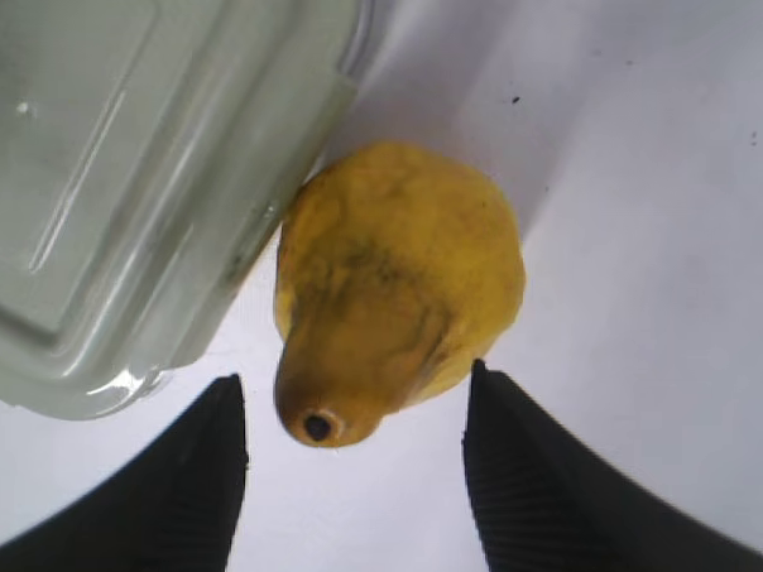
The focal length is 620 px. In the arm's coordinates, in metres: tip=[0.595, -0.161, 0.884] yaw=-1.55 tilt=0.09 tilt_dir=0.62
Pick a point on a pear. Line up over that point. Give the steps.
Pear: at (397, 297)
Where the gripper would land: (356, 404)
Gap right in the picture ≈ 0.009 m
Gap up in the picture ≈ 0.015 m
Picture right, in the arm's axes = (cos(yaw), sin(yaw)) = (cos(-1.55), sin(-1.55)) = (0.021, -1.000)
Picture up, in the arm's axes = (-sin(yaw), cos(yaw)) = (1.000, 0.021)
Move = gap right * picture right + gap up * picture up = 0.009 * (0.021, -1.000) + 0.015 * (1.000, 0.021) = (0.015, -0.009) m
Target = tip + move = (0.595, -0.161) + (0.015, -0.009) = (0.610, -0.170) m
Length of the move = sqrt(0.015^2 + (-0.009)^2) = 0.017 m
Lined up before moving (within 0.02 m)? 0.017 < 0.02, so yes
